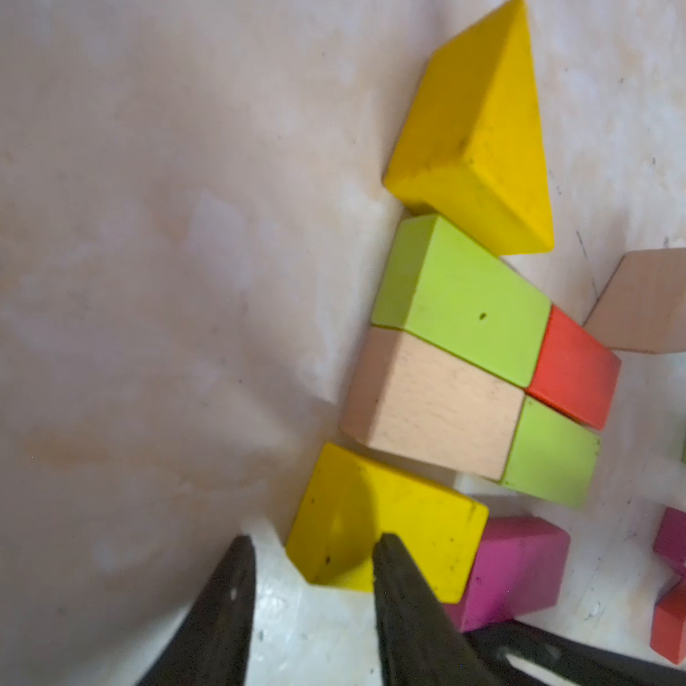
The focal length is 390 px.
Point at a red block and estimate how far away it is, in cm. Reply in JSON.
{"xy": [575, 377], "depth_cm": 14.3}
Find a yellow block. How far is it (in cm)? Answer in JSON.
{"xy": [362, 498], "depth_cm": 9.7}
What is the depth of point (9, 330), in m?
0.070
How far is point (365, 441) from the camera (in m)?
0.098
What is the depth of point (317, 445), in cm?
10.6
